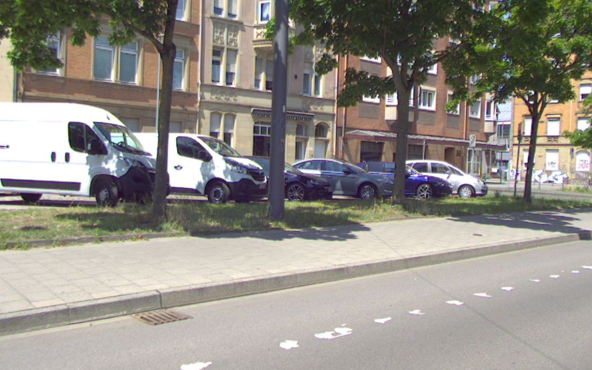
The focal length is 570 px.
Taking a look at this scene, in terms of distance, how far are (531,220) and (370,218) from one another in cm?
470

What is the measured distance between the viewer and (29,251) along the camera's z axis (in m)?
7.46

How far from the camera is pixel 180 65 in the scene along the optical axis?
96.8 feet

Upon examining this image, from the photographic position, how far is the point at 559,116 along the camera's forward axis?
61.9m

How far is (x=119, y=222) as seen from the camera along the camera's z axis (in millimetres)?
9836

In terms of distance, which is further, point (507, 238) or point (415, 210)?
point (415, 210)

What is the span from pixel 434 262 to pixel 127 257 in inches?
192

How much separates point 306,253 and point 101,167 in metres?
6.35

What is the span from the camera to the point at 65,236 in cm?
833

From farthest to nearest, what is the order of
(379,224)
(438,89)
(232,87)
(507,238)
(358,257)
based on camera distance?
(438,89) > (232,87) > (379,224) > (507,238) > (358,257)

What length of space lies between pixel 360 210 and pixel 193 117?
17633mm

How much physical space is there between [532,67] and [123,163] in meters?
12.9

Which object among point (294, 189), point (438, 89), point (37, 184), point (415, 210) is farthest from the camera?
point (438, 89)

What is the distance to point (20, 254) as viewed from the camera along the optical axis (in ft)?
23.7

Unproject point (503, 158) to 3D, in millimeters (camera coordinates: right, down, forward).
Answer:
(28609, -3617, 80662)

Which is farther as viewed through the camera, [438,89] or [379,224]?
[438,89]

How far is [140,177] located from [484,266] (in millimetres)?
7668

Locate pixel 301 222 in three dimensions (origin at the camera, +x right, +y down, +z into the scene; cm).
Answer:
(9, 73, 1172)

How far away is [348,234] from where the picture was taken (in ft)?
34.7

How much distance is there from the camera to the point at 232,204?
1450 cm

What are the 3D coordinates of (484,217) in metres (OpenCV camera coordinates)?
(4.75, 0.79, 14.77)

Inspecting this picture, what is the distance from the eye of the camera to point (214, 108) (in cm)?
3081
